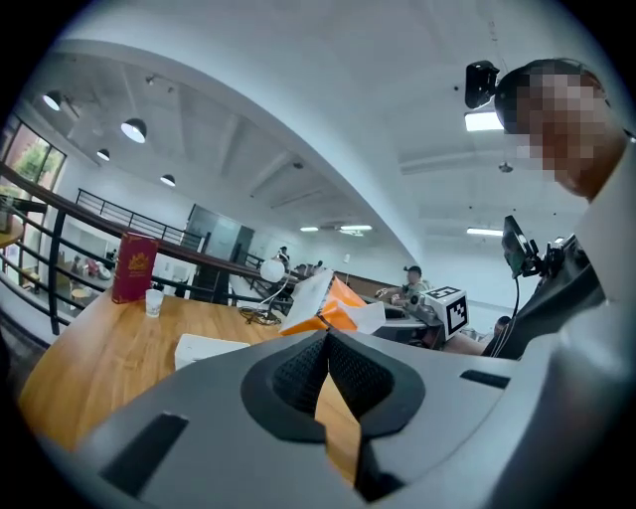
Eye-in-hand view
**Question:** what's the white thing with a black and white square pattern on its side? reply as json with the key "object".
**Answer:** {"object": "marker cube"}

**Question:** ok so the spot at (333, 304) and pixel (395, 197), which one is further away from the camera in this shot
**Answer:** Pixel (395, 197).

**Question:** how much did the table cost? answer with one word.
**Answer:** unknown

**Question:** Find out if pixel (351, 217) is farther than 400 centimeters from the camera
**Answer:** Yes.

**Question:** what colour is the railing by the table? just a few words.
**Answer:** black with a brown top

